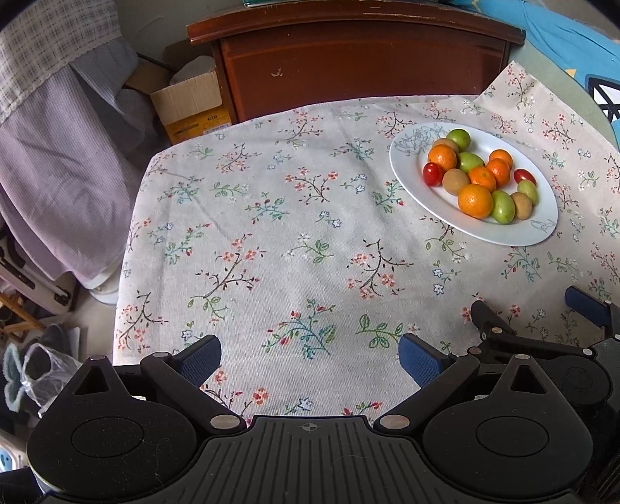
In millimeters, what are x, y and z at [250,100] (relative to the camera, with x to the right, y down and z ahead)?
(-80, -224, 336)

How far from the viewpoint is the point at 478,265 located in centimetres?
21.7

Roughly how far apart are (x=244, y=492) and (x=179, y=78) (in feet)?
2.35

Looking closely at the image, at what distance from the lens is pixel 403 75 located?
33.6 cm

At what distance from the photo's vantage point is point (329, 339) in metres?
0.20

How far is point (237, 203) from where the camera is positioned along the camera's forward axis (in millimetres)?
281

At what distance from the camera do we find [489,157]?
0.27 metres

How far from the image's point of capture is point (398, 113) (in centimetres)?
34.1

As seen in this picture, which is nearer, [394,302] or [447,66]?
[394,302]

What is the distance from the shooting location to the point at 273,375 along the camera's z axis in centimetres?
18.5

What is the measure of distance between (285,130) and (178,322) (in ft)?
0.88

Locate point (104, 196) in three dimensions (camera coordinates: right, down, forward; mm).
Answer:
(-374, -129, 417)

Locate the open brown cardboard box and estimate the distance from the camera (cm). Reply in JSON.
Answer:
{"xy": [190, 104], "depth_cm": 41.7}

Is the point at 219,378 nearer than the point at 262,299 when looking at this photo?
Yes

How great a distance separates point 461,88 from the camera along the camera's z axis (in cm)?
35.6

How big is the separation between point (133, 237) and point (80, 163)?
10.25 inches

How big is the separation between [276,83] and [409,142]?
188 mm

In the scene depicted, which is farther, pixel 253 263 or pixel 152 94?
pixel 152 94
